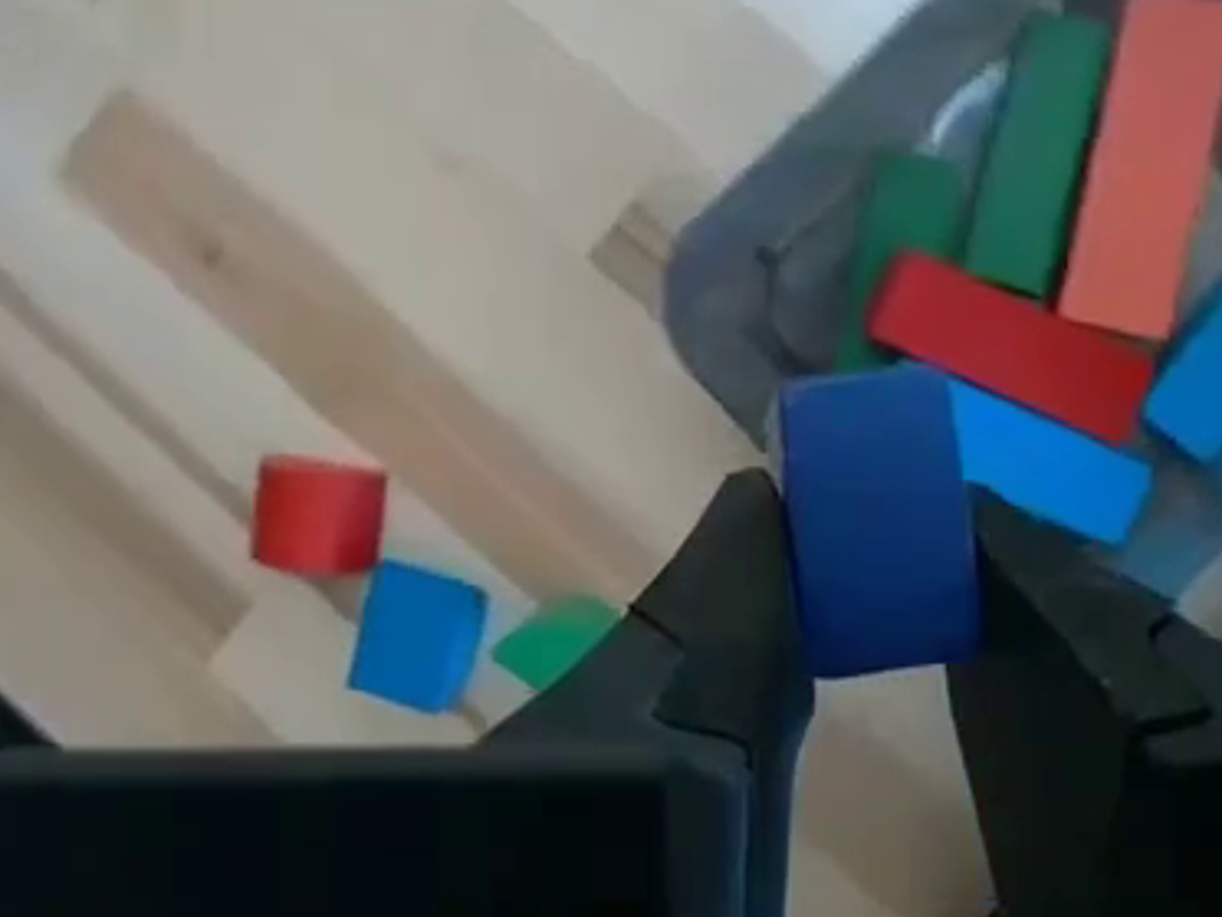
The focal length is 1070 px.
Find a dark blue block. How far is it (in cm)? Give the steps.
Location: (872, 468)
Edge pixels: (856, 375), (901, 664)
Size in the image = sqrt((901 - 856)^2 + (664 - 375)^2) = 292 px
Real size: about 2.4 cm
Depth = focal length * real size / size in the image = 1070 * 2.4 / 292 = 8.8 cm
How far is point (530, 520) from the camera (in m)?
0.320
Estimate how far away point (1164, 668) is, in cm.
6.7
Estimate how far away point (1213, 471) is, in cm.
29.9
